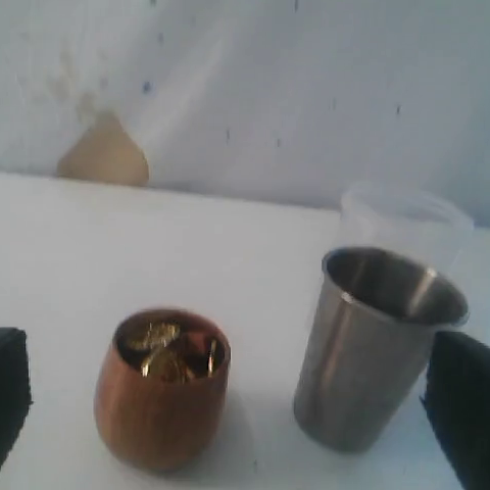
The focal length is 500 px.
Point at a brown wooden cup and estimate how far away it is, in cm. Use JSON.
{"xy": [162, 388], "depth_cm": 25.1}
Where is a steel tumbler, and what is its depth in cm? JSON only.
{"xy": [371, 348], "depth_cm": 28.1}
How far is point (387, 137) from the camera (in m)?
0.698
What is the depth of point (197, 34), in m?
0.594
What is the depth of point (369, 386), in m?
0.295
